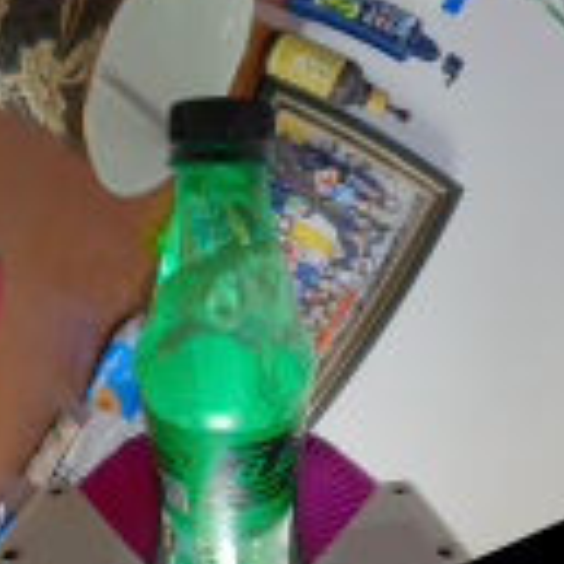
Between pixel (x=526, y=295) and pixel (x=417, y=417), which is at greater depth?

pixel (x=417, y=417)

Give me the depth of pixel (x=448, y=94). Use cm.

55.8 centimeters

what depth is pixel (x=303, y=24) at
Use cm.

53.4 centimeters

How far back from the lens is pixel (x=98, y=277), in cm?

34.1 centimeters

